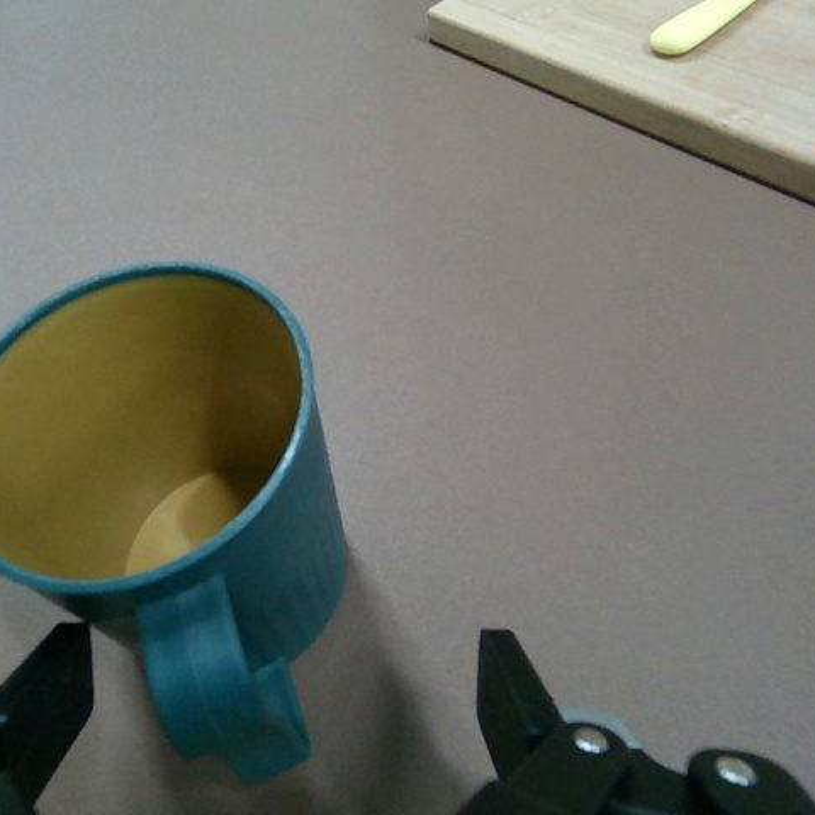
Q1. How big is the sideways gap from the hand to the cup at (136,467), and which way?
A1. left by 0.051 m

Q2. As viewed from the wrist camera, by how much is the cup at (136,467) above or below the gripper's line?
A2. up by 0.041 m

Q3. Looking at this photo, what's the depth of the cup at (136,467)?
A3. 0.212 m

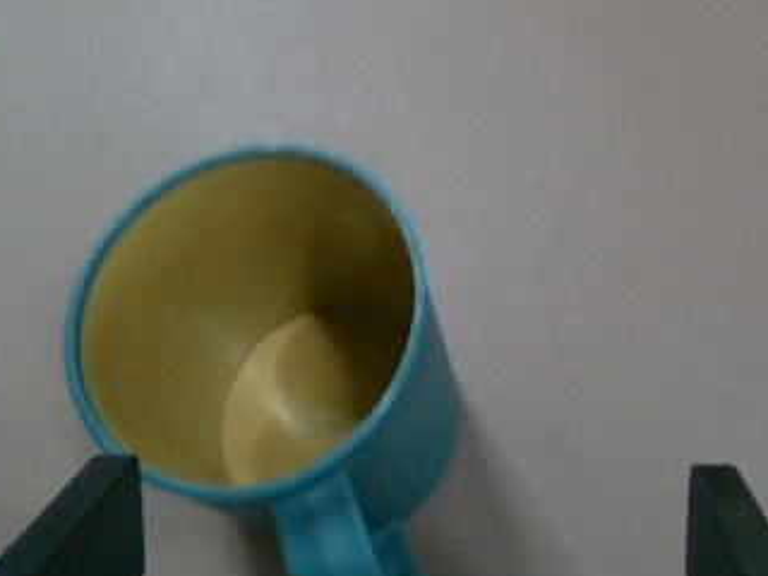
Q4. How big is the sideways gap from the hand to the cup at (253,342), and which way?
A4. left by 0.060 m

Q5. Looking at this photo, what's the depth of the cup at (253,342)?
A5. 0.294 m

